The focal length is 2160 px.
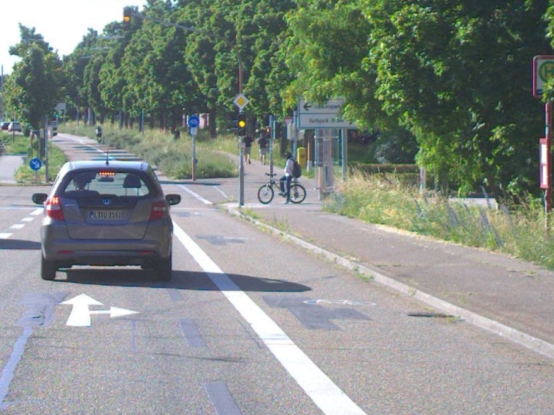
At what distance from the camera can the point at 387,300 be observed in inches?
935

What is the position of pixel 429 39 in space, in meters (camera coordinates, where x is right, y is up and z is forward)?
(2.75, 3.02, 39.16)

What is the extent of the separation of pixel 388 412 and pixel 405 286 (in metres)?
13.8

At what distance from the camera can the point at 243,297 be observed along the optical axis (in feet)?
78.4

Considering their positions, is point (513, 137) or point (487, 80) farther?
point (513, 137)

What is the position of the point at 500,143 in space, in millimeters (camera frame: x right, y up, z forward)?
(4184, 1186, 40725)

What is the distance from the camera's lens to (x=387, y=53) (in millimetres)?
41447

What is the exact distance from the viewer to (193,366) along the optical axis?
15.8m

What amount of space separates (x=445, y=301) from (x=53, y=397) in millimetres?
11039

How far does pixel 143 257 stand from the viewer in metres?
26.3

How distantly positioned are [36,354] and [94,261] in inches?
405

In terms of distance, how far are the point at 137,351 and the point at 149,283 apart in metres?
9.34

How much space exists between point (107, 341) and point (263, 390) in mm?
3829

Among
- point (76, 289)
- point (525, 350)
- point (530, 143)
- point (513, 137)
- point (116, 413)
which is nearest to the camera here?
point (116, 413)

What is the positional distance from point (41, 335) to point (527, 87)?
2066 cm

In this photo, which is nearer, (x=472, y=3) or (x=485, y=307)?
(x=485, y=307)

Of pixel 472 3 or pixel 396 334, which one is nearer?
pixel 396 334

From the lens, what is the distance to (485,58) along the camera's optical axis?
37531 mm

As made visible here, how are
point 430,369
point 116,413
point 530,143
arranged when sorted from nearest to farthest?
1. point 116,413
2. point 430,369
3. point 530,143

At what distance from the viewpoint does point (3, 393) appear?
45.0 feet

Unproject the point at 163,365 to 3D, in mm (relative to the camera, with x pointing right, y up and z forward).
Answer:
(-824, -1145, 15725)

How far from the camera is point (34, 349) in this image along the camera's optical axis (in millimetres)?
16613

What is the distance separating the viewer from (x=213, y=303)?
22.7m
